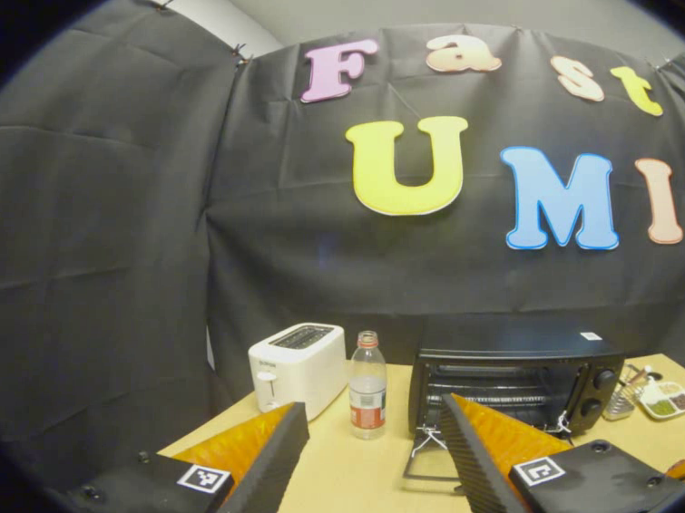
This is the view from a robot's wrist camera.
distance from camera to point (446, 261) (mm):
729
point (405, 96) depth estimate (mm):
772
point (446, 261) distance from point (540, 441) (mm):
693
sensor-to-point (310, 461) distance (mm):
368
camera proximity point (540, 441) vs point (477, 145):
point (540, 441)
point (570, 332) ↔ point (405, 96) distance (mm):
852
Distance (point (310, 461), point (330, 200)) (mm):
728
